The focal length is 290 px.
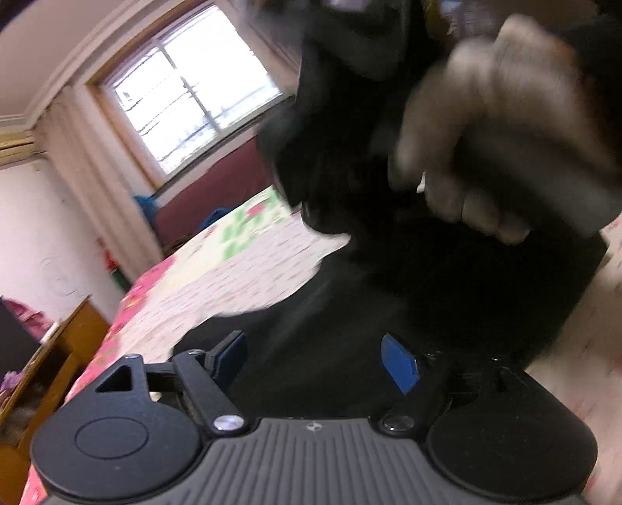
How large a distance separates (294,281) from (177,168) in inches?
93.52

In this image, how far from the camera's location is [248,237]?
762 millimetres

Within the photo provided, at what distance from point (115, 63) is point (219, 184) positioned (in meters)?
1.790

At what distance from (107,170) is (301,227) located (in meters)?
2.414

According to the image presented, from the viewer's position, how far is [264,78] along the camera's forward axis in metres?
2.136

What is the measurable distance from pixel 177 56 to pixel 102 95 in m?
0.859

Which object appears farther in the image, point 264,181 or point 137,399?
point 264,181

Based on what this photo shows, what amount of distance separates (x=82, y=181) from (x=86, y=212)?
1.175 feet

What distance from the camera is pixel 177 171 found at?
2266 mm

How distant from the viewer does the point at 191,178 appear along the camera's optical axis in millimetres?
2254

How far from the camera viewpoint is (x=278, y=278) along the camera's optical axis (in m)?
0.464

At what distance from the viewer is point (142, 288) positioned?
108.5 cm

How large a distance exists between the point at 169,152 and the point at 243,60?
1.109 m

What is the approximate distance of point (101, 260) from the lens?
2.161m

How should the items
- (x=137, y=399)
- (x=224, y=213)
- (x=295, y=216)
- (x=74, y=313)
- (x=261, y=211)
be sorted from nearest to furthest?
(x=137, y=399) < (x=295, y=216) < (x=261, y=211) < (x=74, y=313) < (x=224, y=213)

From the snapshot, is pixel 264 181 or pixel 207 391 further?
pixel 264 181

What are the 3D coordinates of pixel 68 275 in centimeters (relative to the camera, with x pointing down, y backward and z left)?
(4.1, -171.8, 198.9)

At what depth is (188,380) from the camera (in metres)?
0.078

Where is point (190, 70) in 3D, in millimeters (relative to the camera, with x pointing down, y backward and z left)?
(-1851, -2010, 1134)

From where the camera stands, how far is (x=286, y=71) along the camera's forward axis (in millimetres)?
1843

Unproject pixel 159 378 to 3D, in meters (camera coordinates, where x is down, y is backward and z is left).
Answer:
(0.038, -0.085, 0.053)

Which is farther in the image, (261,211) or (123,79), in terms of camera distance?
(123,79)

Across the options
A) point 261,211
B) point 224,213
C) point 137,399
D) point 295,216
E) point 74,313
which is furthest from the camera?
point 224,213
